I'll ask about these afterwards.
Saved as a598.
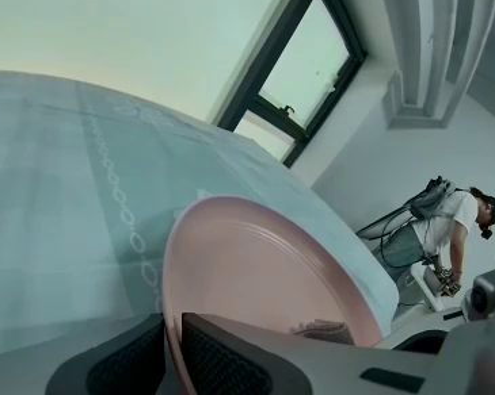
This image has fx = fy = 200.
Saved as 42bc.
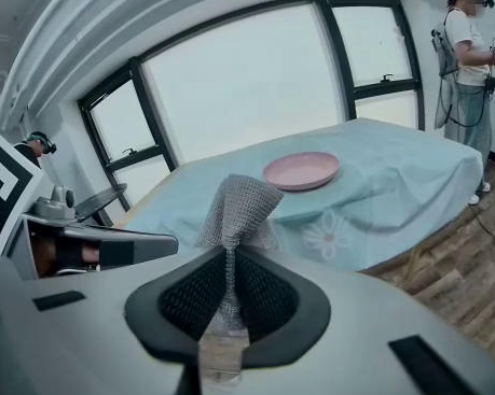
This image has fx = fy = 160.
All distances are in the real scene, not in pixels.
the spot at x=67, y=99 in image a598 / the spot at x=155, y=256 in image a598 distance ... 33.5 centimetres
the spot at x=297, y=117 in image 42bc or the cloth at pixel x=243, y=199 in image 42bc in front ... The cloth at pixel x=243, y=199 in image 42bc
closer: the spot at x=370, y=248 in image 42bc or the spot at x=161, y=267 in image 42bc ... The spot at x=161, y=267 in image 42bc
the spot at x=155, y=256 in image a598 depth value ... 13.6 centimetres
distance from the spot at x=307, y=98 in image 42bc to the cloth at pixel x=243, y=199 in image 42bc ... 139.9 centimetres
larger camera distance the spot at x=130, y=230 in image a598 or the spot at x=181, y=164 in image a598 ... The spot at x=181, y=164 in image a598
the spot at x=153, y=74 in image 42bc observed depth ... 109.0 centimetres
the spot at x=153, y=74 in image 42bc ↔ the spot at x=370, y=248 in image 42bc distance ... 190.4 centimetres
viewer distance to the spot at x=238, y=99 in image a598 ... 103.0 centimetres
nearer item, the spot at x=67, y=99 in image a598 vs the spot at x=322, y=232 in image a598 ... The spot at x=67, y=99 in image a598
